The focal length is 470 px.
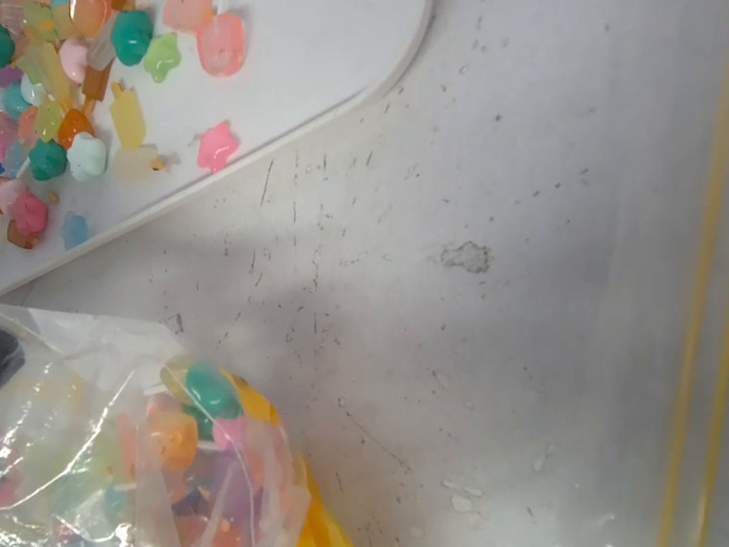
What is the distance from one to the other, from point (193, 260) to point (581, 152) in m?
0.147

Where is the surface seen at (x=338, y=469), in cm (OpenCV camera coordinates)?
(-1.0, 6.7, 17.2)

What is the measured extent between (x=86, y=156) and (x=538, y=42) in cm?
19.6

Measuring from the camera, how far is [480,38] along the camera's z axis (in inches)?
6.64

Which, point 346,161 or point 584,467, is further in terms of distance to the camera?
point 346,161

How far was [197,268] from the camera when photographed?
20.5 cm

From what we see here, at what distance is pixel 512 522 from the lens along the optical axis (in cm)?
15.1

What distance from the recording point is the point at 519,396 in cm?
15.4

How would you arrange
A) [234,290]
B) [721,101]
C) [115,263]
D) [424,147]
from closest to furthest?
[721,101] < [424,147] < [234,290] < [115,263]

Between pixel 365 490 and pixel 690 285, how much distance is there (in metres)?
0.107

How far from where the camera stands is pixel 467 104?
0.168 m

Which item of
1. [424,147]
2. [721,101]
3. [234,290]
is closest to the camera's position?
[721,101]

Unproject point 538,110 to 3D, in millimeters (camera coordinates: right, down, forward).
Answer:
(48, -44, 160)

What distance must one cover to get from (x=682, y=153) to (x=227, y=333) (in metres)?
0.154

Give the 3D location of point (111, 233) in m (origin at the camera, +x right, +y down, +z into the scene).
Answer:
(-0.126, -0.020, 0.214)

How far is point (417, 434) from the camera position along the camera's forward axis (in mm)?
163

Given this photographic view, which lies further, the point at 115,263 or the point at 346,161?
the point at 115,263

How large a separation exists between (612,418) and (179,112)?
0.196m

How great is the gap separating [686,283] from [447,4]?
104 mm

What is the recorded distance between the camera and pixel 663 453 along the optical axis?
5.56 inches

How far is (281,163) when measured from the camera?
19.3cm

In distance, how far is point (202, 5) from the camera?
0.672 ft

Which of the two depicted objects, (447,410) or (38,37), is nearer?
(447,410)
